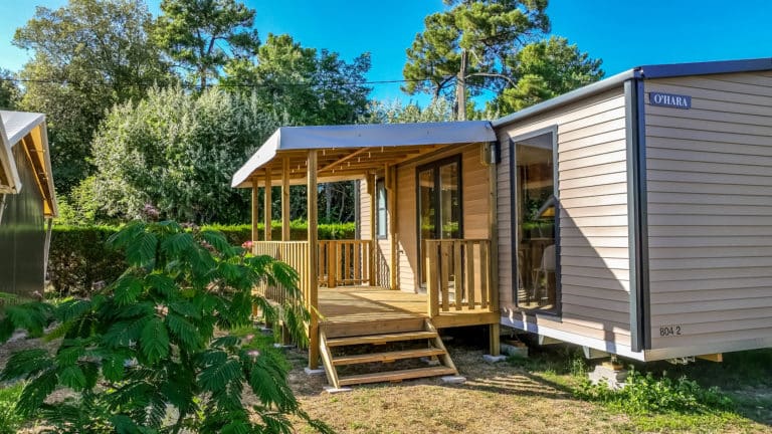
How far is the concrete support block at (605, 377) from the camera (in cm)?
497.3
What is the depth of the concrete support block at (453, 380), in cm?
533.2
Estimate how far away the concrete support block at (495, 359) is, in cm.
619.9
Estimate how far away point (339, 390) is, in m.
5.037
